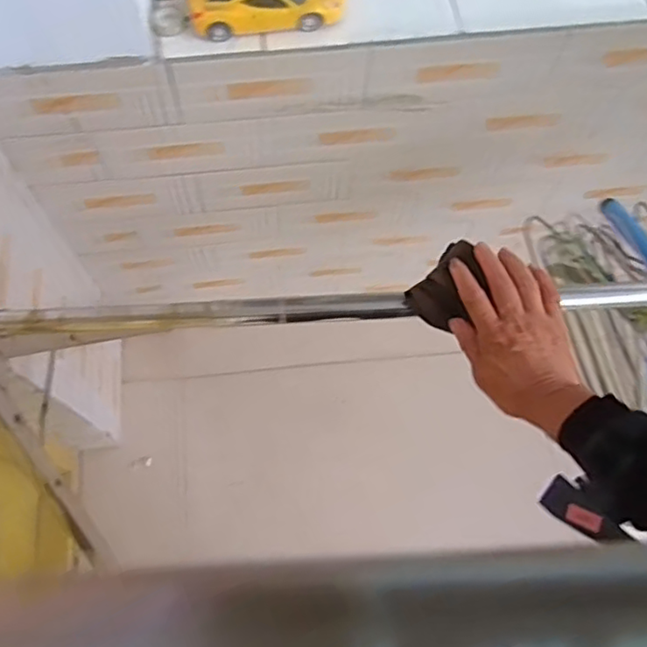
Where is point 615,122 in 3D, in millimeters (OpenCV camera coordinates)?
(467, -326, 977)

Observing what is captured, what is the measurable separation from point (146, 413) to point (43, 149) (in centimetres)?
71.6

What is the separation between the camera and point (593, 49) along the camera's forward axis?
0.797m

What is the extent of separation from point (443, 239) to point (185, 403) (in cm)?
71.0

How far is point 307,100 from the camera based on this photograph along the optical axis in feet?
2.697

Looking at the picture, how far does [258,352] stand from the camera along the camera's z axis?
1607 millimetres

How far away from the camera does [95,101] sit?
0.764 m

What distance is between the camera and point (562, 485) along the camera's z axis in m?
0.484

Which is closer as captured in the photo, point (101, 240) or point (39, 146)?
point (39, 146)

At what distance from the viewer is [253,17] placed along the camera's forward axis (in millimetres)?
717

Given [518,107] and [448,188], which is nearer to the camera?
[518,107]

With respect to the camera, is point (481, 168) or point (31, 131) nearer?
point (31, 131)

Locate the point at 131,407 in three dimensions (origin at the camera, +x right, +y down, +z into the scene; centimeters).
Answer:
(-44.4, 19.1, 136.1)

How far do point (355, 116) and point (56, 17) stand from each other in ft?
1.383

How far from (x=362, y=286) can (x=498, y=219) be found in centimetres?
31.9

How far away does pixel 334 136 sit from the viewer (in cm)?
89.8

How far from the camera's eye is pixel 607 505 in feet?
1.482

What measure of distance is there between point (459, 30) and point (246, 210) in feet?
1.521

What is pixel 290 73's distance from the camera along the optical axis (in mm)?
776

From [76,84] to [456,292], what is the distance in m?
0.541

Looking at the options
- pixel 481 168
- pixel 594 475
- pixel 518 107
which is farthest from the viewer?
pixel 481 168

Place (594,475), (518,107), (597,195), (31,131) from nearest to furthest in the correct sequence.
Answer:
(594,475), (31,131), (518,107), (597,195)

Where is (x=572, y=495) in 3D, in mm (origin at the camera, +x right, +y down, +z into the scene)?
(188, 130, 475)
